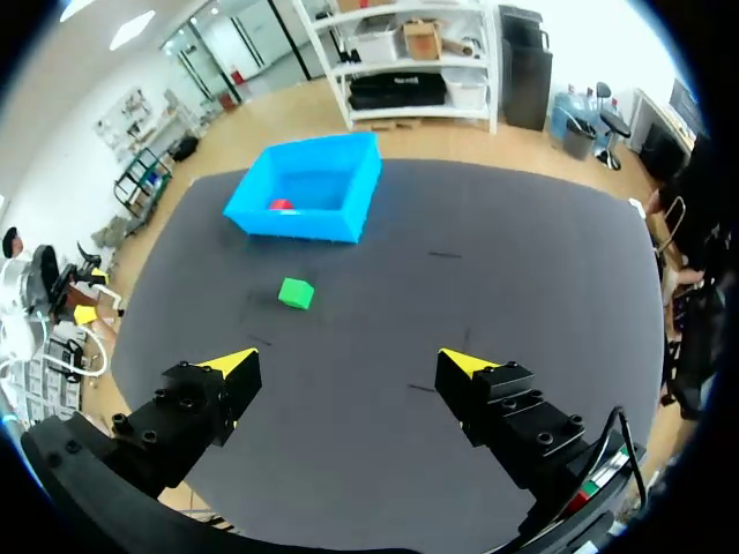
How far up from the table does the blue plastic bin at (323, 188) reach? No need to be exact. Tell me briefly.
I'd say 7 centimetres.
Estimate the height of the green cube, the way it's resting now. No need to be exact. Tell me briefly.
It stands 3 centimetres high.
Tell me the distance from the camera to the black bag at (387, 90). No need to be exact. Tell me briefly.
Approximately 141 centimetres.
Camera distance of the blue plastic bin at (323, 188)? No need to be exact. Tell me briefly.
It's about 41 centimetres away.
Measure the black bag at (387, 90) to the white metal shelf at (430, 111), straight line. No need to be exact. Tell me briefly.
They're about 34 centimetres apart.
